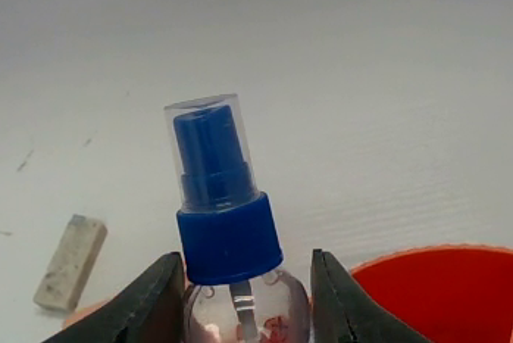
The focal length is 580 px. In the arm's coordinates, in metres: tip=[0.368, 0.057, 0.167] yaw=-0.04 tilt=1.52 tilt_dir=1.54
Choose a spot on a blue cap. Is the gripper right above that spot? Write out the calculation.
Blue cap: at (225, 218)
Where the gripper would land: (248, 269)
Gap right in the image ≈ 0.001 m
Gap up in the image ≈ -0.003 m
Image right, in the arm's axes = (cos(yaw), sin(yaw)) = (cos(-0.04), sin(-0.04)) = (0.999, -0.040)
Image up, in the arm's axes = (-sin(yaw), cos(yaw)) = (0.040, 0.999)
Move = gap right * image right + gap up * image up = 0.001 * (0.999, -0.040) + (-0.003) * (0.040, 0.999) = (0.001, -0.003) m
Target = tip + move = (0.368, 0.057) + (0.001, -0.003) = (0.369, 0.054) m
Length of the move = sqrt(0.001^2 + (-0.003)^2) = 0.003 m
Lined up (within 0.02 m)? 0.003 < 0.02, so yes
